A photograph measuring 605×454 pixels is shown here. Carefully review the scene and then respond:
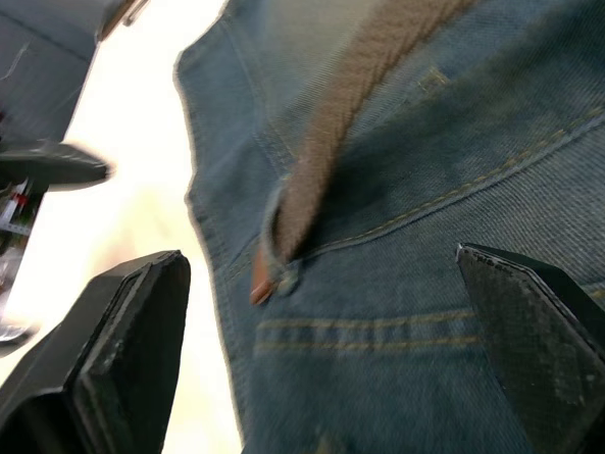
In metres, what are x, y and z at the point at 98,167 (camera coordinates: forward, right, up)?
(0.219, -0.112, 0.033)

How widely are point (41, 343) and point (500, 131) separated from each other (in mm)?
126

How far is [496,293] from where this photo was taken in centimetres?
8.4

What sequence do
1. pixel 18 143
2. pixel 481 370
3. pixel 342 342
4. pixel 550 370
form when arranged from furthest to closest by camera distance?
pixel 18 143 → pixel 342 342 → pixel 481 370 → pixel 550 370

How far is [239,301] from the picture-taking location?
0.620 ft

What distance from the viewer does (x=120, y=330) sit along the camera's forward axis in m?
0.06

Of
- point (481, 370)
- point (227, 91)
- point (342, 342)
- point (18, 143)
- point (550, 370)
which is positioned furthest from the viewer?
point (227, 91)

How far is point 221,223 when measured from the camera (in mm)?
234

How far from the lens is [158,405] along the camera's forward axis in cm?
7.4

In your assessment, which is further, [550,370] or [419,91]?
[419,91]

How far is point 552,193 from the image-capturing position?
10.7 cm

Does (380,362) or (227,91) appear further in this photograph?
(227,91)

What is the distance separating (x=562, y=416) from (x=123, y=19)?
0.73m

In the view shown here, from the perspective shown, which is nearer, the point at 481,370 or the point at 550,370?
the point at 550,370

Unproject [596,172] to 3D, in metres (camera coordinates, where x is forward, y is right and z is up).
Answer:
(0.102, 0.074, 0.014)

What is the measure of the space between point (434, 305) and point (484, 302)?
0.087 ft

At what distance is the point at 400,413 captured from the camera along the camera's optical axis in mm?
113

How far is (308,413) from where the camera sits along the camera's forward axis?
0.13 meters

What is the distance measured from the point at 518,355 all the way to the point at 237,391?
12.7 centimetres

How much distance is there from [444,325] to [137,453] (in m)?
0.08

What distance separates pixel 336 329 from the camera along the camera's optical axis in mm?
137

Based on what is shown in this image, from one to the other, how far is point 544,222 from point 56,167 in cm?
22.6

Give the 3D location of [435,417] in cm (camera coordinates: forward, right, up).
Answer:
(10.5, 3.5, -5.0)
